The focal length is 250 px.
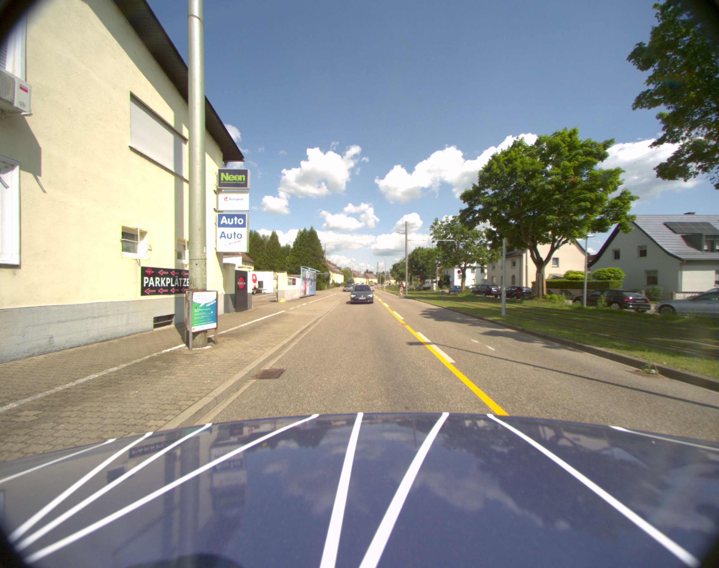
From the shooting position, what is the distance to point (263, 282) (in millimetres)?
32285

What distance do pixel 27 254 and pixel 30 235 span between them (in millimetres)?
359

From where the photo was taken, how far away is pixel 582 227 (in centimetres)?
1830

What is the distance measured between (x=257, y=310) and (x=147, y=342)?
7.74 metres

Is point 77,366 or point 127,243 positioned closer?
point 77,366

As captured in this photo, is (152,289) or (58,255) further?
(152,289)

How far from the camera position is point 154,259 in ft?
24.2

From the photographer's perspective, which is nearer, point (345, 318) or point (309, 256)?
point (345, 318)

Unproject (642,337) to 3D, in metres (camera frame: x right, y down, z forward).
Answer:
(8.95, 1.61, 8.02)

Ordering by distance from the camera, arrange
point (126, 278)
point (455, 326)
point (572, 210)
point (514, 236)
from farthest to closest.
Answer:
point (514, 236) > point (572, 210) > point (455, 326) > point (126, 278)

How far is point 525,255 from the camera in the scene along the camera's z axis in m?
41.4

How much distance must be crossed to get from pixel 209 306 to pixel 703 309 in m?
19.4

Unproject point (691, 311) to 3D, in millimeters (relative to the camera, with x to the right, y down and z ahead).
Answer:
(15206, 1144, 11620)

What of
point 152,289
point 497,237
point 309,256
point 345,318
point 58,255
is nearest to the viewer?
point 58,255

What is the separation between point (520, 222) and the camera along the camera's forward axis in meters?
22.0

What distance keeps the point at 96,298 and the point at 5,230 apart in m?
1.91

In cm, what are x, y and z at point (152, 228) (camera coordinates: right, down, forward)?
(-601, -167, 730)

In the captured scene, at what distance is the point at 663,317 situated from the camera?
11390 mm

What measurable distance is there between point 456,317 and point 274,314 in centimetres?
914

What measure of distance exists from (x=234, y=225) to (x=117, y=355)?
6.31m

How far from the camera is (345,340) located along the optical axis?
25.0 ft

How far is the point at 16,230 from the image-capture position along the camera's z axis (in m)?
4.42

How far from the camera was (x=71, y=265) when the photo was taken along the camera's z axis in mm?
5279
